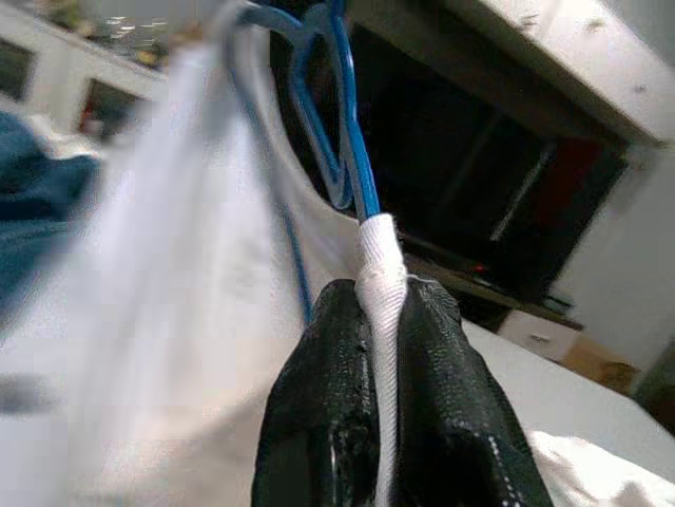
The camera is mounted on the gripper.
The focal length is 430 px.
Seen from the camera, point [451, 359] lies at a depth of 65 mm.
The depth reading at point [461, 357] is 66 mm.
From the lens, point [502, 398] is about 66 mm away.
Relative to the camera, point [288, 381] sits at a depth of 65 mm.
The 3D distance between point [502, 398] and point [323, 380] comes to 29 mm.
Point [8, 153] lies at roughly 359 mm from the camera.
